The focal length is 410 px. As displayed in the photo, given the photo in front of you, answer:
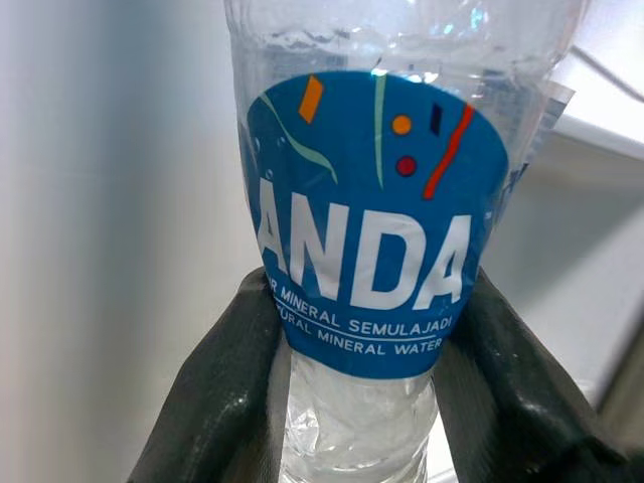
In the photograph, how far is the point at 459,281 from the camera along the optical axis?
0.065m

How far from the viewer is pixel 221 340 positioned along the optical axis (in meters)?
0.066

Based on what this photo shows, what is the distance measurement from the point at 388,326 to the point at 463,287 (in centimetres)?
1.4

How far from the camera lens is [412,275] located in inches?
2.40

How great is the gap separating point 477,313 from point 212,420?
4.4 centimetres

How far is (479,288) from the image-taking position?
0.238 ft

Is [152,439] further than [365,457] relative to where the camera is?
No

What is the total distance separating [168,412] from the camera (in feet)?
0.198

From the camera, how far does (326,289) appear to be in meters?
0.063

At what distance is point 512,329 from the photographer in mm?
65

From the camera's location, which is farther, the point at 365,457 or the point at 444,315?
the point at 365,457

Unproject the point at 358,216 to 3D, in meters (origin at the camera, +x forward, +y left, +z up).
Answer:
(0.058, -0.005, 0.004)

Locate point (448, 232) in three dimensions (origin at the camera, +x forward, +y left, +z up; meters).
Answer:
(0.060, -0.018, 0.001)

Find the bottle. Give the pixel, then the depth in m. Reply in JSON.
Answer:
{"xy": [372, 220], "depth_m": 0.058}

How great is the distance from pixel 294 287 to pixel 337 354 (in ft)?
0.044

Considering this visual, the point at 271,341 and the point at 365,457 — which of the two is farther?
the point at 365,457

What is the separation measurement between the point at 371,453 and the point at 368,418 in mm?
19

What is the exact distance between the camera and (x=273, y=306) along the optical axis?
71 mm
